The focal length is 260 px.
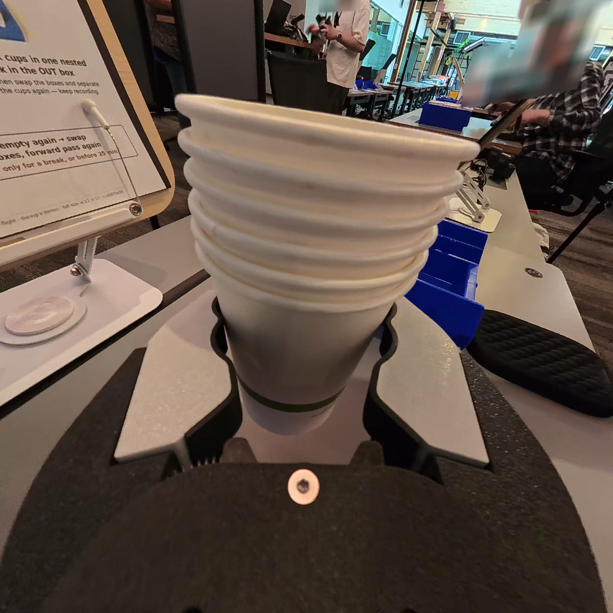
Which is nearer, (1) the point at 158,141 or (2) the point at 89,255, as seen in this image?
(1) the point at 158,141

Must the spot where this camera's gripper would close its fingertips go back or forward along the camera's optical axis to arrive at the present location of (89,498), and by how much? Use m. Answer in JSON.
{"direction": "back", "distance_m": 0.094}

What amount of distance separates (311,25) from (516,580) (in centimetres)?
351.2

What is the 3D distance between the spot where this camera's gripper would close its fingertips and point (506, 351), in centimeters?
34.8

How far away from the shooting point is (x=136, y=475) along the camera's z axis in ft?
0.177

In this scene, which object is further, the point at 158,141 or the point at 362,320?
the point at 158,141

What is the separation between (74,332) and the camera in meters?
0.302

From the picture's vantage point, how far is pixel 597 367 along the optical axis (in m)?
0.350

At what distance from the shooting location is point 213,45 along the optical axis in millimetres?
643

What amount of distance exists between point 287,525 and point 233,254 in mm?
62

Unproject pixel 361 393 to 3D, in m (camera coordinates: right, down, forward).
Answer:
(0.063, 0.100, 0.297)

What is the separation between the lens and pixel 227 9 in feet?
2.064

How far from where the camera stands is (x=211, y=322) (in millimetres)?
99

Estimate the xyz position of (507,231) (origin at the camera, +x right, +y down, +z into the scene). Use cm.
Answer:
(62.2, -23.2, 79.5)

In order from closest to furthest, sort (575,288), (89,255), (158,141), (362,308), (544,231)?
1. (362,308)
2. (158,141)
3. (89,255)
4. (544,231)
5. (575,288)

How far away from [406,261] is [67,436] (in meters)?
0.098

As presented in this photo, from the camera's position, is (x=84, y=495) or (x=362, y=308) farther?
(x=362, y=308)

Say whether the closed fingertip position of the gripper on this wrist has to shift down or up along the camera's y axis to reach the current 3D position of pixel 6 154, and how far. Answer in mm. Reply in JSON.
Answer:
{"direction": "up", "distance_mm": 106}

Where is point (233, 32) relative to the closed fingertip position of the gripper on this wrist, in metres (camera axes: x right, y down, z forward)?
(-0.188, -0.697, 0.516)

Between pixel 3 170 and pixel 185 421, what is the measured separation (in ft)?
0.875

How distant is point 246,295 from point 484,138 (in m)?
0.783

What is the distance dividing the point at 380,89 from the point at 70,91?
589.5 cm

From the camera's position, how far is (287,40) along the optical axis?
6.614ft

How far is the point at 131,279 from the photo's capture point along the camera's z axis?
0.380m

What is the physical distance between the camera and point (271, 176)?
5.5 centimetres

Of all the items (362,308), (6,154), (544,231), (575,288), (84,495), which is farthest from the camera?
(575,288)

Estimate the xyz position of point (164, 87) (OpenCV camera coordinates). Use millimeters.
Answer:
(-1418, -2187, 2570)
